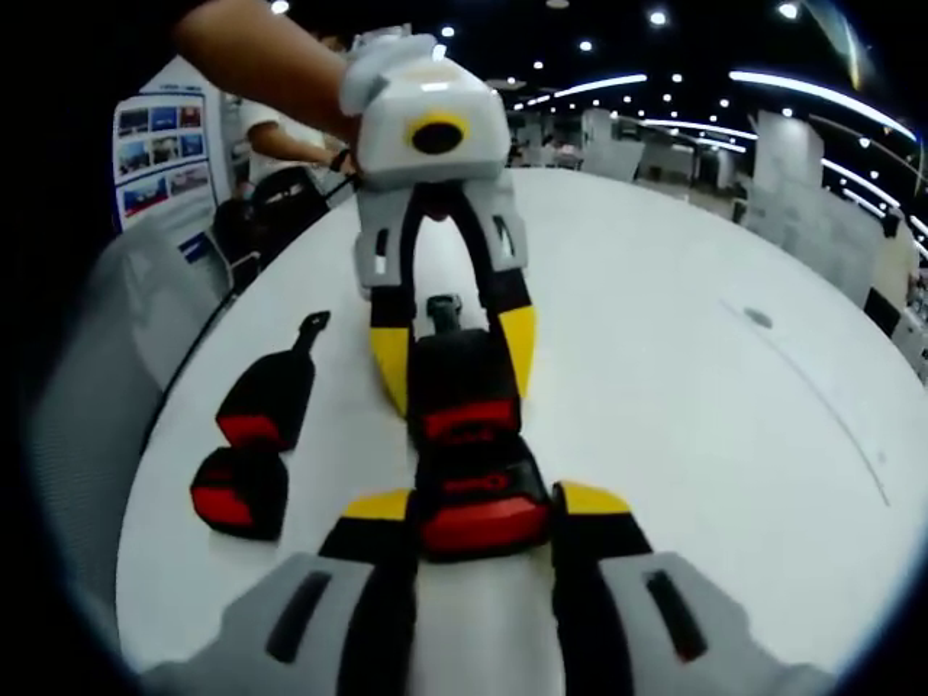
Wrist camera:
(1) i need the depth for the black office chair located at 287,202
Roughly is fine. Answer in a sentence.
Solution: Its depth is about 855 mm.
